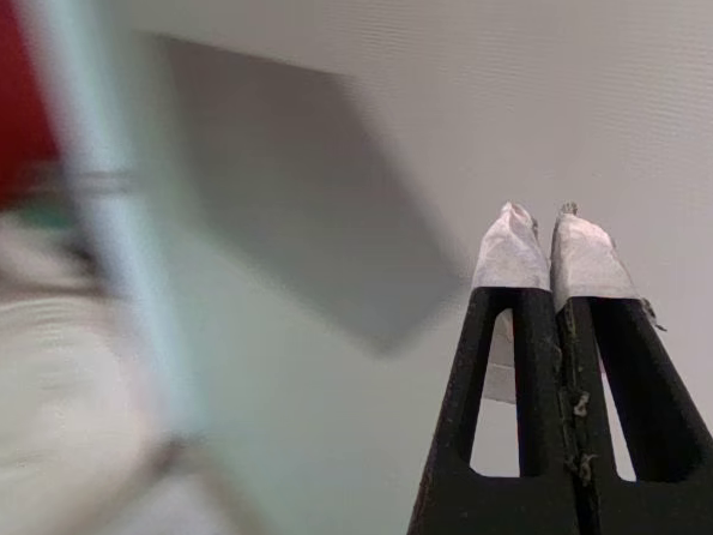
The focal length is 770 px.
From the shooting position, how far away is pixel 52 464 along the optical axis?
0.62 meters

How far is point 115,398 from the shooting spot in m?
0.66

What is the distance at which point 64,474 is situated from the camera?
62.9 centimetres

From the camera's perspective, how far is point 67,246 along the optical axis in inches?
25.38

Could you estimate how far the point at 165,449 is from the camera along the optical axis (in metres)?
0.69

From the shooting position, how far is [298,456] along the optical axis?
634mm

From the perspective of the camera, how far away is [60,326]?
616 millimetres

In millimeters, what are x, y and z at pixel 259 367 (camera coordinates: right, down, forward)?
(-71, 75, 600)

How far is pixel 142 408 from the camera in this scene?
2.224 ft

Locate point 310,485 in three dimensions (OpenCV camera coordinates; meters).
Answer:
(-0.036, 0.178, 0.644)

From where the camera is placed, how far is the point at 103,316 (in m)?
0.64
